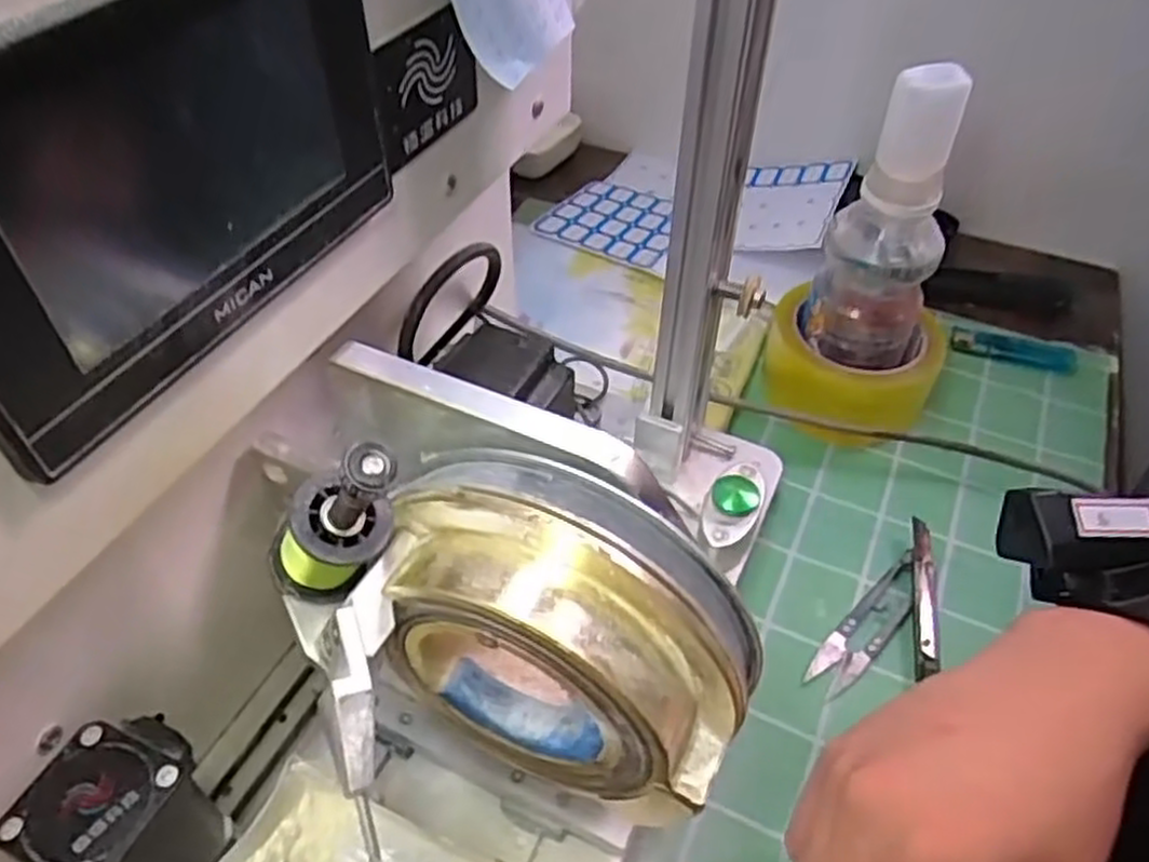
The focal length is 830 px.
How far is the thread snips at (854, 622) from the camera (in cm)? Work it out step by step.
Edges: (911, 554), (803, 684)
True size ≈ 8.6 cm
Size in the image = √((911 - 803)² + (684 - 554)²) = 169 px
Depth = focal length · true size / size in the image = 830 · 8.6 / 169 = 42.2 cm
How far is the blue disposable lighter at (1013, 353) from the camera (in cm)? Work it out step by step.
Edges: (950, 336), (1077, 362)
True size ≈ 8.8 cm
Size in the image = √((1077 - 950)² + (362 - 336)²) = 130 px
Depth = focal length · true size / size in the image = 830 · 8.8 / 130 = 56.2 cm
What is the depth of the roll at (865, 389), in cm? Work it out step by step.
Edges: (767, 339), (938, 378)
True size ≈ 10.8 cm
Size in the image = √((938 - 767)² + (378 - 339)²) = 175 px
Depth = focal length · true size / size in the image = 830 · 10.8 / 175 = 51.2 cm
